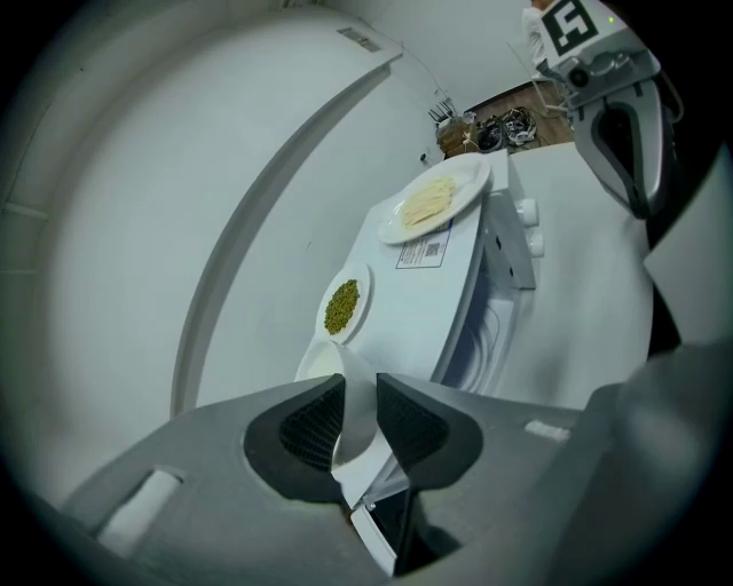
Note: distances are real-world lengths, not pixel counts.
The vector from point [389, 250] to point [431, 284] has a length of 10.4 centimeters.
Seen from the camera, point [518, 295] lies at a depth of 26.1 centimeters.
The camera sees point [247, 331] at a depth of 101.2 centimeters.
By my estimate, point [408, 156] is 151.7 centimeters from the camera.
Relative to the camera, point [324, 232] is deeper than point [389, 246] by 95.4 centimeters.
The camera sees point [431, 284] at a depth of 16.7 centimeters.
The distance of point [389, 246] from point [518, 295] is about 26.2 centimeters.
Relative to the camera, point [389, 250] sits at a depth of 25.0 centimeters.
